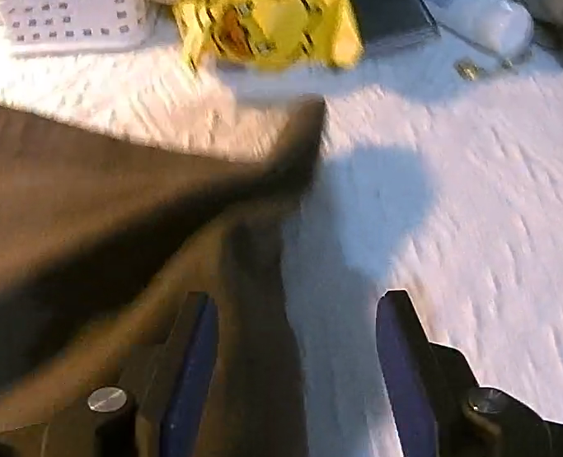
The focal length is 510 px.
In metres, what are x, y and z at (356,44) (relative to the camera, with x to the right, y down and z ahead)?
(0.034, -0.084, 0.222)

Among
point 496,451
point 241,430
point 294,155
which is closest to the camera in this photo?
point 496,451

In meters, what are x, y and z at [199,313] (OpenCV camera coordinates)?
(-0.017, 0.018, 0.103)

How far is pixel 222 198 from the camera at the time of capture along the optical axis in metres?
0.178

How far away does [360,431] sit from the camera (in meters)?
0.153

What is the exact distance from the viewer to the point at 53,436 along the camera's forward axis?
0.068 m

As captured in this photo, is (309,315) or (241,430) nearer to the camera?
(241,430)

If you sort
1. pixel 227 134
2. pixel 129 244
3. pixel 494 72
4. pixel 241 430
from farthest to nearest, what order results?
1. pixel 494 72
2. pixel 227 134
3. pixel 129 244
4. pixel 241 430

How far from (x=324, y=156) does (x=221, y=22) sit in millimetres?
79

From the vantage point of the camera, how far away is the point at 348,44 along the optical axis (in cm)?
22.4

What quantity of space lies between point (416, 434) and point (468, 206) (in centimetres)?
14.2

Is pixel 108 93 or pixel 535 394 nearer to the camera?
pixel 535 394

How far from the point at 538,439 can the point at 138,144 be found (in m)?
0.186

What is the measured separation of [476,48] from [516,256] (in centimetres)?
14.1

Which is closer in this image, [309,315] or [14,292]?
[14,292]

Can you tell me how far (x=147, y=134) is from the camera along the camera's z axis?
224 millimetres

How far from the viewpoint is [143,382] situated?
0.274 ft

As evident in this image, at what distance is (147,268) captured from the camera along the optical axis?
170mm

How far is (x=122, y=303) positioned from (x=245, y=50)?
0.429ft

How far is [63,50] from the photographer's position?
0.258 metres

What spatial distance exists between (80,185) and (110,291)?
0.053m

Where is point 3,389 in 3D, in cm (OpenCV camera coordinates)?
(-9.1, 5.5, 14.5)

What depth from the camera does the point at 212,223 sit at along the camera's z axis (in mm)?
176
